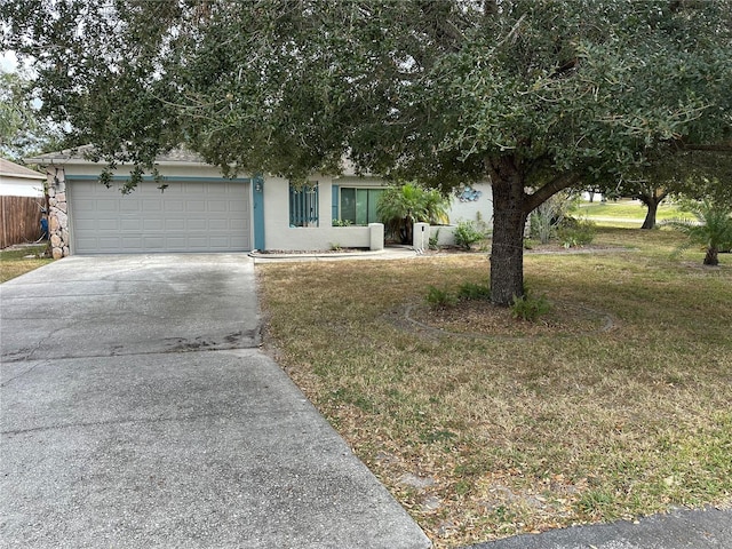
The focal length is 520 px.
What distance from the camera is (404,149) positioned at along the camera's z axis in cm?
659

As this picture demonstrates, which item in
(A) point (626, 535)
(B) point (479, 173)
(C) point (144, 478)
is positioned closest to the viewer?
(A) point (626, 535)

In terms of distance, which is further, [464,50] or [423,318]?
[423,318]

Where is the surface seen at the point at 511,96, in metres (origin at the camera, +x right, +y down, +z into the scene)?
(1.01, -1.24, 3.63)

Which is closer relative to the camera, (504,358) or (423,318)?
(504,358)

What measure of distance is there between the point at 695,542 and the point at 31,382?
521 centimetres

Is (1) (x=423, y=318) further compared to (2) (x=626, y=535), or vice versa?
(1) (x=423, y=318)

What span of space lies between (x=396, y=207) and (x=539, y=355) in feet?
35.8

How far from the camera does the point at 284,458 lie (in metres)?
3.37

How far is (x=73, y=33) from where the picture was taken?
4871 millimetres

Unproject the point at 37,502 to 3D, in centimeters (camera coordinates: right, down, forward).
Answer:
(-181, 125, 287)

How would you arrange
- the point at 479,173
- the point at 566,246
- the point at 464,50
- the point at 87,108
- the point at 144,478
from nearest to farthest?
1. the point at 144,478
2. the point at 464,50
3. the point at 87,108
4. the point at 479,173
5. the point at 566,246

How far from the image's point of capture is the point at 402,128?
18.2 ft

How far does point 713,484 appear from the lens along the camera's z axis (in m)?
3.04

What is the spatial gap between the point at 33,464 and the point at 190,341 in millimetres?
3001

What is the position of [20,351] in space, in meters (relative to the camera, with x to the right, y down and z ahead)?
(-3.84, 0.86, 5.79)

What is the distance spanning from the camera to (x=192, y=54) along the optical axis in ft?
14.6

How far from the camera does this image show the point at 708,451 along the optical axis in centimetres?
342

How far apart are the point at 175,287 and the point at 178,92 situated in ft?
19.3

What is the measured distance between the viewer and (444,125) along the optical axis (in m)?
4.44

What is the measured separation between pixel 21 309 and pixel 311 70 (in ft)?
20.7

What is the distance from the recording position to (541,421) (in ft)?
12.8

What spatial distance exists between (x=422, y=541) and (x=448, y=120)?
305cm
